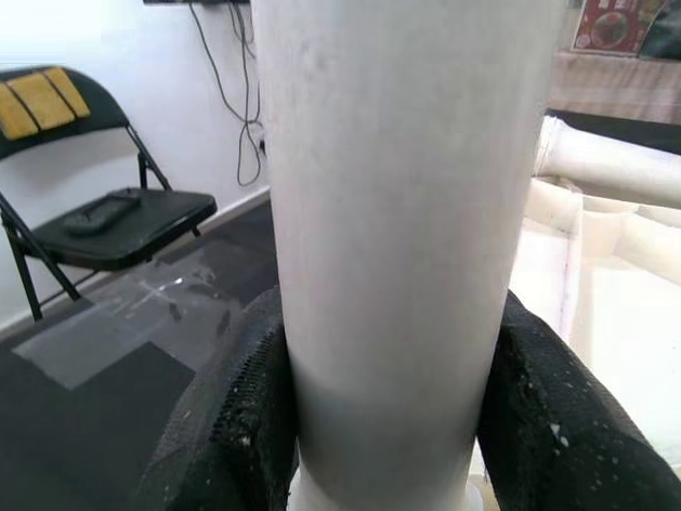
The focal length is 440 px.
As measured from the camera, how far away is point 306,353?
6.5cm

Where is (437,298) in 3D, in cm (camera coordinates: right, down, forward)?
(1.2, 0.5, 5.6)

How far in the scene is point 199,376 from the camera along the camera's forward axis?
2.66 inches

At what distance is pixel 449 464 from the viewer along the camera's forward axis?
75mm

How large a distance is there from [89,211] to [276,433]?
113.7cm

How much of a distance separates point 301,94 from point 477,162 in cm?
2.2

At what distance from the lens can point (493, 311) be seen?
62 mm

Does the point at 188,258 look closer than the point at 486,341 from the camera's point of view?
No

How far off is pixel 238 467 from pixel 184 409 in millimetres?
12

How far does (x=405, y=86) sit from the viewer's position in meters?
0.048

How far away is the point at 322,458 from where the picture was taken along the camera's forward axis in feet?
0.248

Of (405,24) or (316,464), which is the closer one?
(405,24)

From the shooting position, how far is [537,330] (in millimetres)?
70

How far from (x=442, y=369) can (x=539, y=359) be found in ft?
0.051

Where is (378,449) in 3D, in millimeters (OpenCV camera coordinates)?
(6, 30, 69)

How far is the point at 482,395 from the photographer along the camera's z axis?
0.072 meters

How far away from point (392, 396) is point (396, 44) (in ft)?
0.150

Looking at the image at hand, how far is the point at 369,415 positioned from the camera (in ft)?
0.213

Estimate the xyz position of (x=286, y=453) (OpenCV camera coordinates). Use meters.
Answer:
(-0.009, 0.032, 0.071)

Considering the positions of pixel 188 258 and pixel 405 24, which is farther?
pixel 188 258

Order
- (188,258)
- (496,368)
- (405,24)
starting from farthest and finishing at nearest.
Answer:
(188,258)
(496,368)
(405,24)

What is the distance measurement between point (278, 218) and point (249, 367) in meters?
0.023

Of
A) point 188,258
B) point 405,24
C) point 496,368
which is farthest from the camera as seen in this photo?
point 188,258
